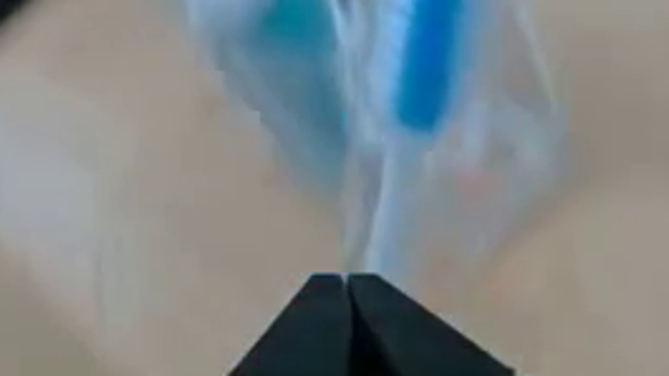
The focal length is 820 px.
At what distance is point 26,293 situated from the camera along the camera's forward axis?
1.151 ft

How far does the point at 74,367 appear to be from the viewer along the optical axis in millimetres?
303

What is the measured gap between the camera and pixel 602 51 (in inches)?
10.91

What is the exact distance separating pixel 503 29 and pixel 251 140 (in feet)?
0.36

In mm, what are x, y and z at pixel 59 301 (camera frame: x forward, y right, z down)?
(336, -116, 48)

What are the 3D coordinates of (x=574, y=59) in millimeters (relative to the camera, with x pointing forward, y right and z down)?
(280, 80, -43)

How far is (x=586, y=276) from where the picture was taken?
0.22m

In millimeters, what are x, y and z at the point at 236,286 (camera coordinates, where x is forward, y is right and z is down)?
(289, -36, 35)

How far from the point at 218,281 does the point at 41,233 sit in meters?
0.13

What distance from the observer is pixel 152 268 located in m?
0.32

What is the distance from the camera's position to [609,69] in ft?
0.89

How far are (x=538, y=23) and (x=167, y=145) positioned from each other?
173 millimetres

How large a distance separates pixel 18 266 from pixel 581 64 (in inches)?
10.20

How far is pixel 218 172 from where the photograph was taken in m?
0.34

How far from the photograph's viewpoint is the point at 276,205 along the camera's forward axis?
1.008 feet

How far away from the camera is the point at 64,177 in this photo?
403mm

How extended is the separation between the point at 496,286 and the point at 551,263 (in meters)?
0.02

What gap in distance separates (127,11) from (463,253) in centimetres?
33.3
